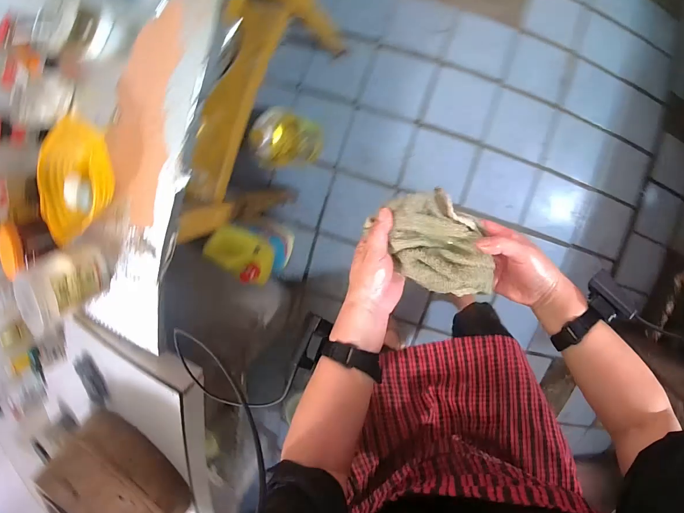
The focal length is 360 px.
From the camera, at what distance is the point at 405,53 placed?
3.318 feet

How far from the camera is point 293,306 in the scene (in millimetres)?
1267

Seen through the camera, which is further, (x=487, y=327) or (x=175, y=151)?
(x=487, y=327)

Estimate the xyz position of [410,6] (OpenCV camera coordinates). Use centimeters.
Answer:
(18.1, -82.9, 96.4)

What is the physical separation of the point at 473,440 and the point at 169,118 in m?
0.721

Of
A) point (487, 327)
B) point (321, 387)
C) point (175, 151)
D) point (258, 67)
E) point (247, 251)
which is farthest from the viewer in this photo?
point (247, 251)

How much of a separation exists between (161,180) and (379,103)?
2.686 feet

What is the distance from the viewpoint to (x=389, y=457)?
1.751ft

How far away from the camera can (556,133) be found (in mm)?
956

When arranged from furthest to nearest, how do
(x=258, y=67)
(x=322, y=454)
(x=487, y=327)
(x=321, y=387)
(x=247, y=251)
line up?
(x=247, y=251) > (x=487, y=327) > (x=258, y=67) > (x=321, y=387) > (x=322, y=454)

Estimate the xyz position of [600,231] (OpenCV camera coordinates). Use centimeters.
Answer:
(89.9, -7.6, 101.4)

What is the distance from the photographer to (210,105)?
605mm

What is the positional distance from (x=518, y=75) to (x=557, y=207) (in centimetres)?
47.1

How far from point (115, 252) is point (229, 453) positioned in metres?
0.867

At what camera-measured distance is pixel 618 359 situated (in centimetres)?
29.0

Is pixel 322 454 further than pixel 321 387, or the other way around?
pixel 321 387

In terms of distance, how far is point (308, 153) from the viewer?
3.504 ft

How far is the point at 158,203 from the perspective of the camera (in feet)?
1.539

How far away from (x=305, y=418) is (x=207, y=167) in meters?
0.481

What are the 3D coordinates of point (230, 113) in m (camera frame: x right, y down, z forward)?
(-0.219, -0.254, 0.602)

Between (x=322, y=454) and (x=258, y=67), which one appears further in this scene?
(x=258, y=67)

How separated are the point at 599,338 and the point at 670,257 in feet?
3.950

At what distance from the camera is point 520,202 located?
3.425 ft
